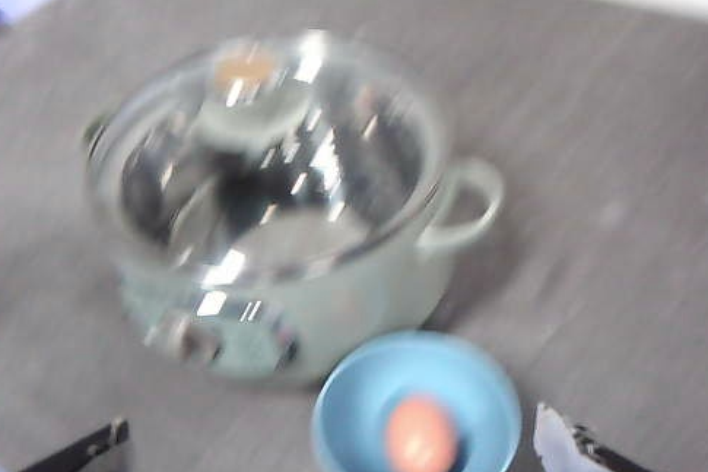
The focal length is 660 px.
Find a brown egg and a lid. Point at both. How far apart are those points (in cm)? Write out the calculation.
Brown egg: pixel (421, 430), depth ~ 39.8 cm
Lid: pixel (278, 122), depth ~ 39.3 cm
Difference across the image ~ 20.4 cm
Depth difference = 39.8 - 39.3 = 0.5 cm
Straight-line distance = sqrt(difference across the image**2 + depth difference**2) = sqrt(20.4**2 + 0.5**2) = 20.4 cm
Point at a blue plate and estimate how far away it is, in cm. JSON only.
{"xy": [400, 364], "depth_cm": 42.1}
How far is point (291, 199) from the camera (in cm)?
54.3
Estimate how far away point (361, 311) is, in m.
0.399
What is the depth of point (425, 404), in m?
0.415
